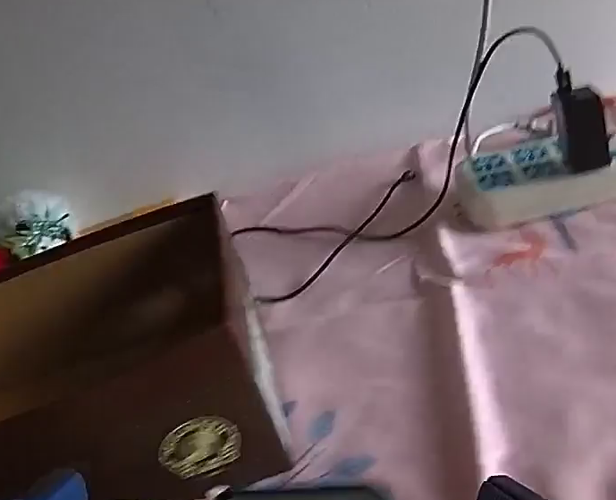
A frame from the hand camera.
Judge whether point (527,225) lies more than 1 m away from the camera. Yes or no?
no

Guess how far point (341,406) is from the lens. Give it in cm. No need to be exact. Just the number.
43

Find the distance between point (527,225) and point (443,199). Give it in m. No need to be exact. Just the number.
0.10

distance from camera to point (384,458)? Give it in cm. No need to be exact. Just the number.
38

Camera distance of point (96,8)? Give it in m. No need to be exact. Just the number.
0.69

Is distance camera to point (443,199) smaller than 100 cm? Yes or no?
yes

